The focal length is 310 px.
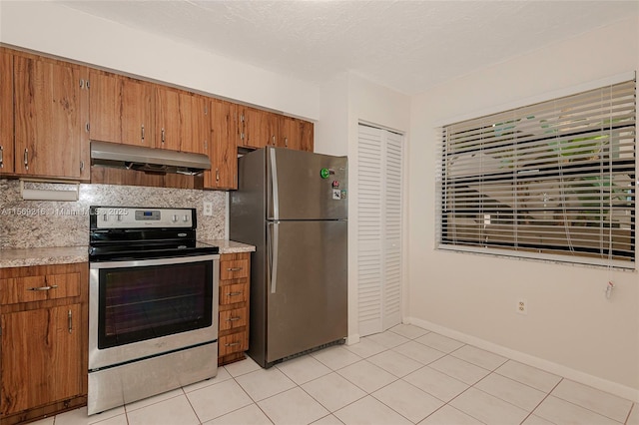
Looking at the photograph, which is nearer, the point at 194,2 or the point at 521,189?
the point at 194,2

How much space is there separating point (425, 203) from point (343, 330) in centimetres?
162

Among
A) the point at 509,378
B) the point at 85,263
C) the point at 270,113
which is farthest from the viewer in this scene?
the point at 270,113

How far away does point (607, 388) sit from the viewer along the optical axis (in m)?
2.21

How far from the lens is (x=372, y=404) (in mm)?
2055

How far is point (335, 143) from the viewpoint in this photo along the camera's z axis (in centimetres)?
317

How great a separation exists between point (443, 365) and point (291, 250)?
5.21 ft

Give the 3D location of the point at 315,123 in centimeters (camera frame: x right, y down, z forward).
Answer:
(-5, -98, 343)

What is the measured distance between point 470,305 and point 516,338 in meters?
0.45

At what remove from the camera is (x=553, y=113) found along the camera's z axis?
254cm

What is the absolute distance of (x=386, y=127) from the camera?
3369 mm

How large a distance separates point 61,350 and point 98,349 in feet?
0.65

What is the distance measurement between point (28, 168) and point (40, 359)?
1.20m

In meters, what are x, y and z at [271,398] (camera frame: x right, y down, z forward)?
(-0.33, 1.25, 2.11)

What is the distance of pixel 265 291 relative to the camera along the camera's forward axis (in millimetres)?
2516

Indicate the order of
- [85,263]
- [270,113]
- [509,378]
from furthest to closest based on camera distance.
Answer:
1. [270,113]
2. [509,378]
3. [85,263]

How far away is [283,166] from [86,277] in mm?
1526

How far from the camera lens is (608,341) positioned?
7.29 feet

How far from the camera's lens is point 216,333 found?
2379mm

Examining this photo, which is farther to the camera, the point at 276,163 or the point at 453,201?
the point at 453,201

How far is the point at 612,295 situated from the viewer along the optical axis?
2217mm

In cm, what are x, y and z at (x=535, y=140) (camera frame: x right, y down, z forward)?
(182, -61, 263)

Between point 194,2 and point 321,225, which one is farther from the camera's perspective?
point 321,225
